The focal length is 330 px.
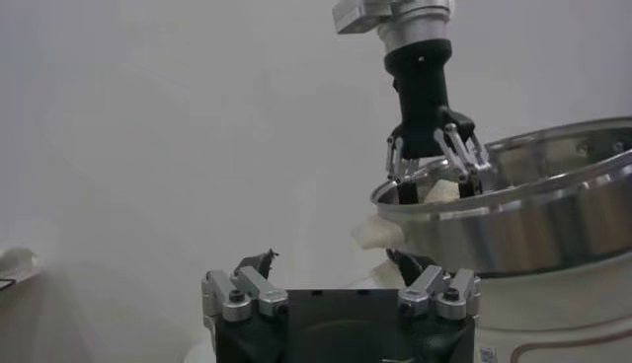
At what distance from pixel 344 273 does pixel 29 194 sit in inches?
23.79

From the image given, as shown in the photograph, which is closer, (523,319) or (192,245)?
(523,319)

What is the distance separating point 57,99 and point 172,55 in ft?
0.70

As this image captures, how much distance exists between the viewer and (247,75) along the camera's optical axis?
0.60 metres

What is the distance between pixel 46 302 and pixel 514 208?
78.0 centimetres

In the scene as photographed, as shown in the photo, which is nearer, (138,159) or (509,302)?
(509,302)

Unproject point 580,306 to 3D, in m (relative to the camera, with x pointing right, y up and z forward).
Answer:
(0.202, -0.095, 0.247)

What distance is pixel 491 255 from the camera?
0.27 metres

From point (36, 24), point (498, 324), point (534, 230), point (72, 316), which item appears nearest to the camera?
point (534, 230)

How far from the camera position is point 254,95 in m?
0.61

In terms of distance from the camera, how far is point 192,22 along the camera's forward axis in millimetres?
582

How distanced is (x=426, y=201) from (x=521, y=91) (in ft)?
1.41

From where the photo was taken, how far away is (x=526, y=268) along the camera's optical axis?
253mm

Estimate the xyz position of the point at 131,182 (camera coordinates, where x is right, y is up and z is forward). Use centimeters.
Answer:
(-34.4, 0.0, 59.8)

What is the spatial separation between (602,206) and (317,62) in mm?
498

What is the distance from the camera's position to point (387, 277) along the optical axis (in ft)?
1.21

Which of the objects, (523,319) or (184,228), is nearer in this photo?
(523,319)

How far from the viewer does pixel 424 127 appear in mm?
306

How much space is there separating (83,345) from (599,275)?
0.81 meters

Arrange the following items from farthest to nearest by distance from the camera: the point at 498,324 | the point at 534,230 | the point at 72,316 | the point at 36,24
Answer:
the point at 72,316
the point at 36,24
the point at 498,324
the point at 534,230

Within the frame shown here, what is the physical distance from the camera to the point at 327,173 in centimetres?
63.9

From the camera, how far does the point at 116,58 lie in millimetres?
572

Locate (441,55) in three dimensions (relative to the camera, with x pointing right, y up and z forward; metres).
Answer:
(0.115, 0.117, 0.298)
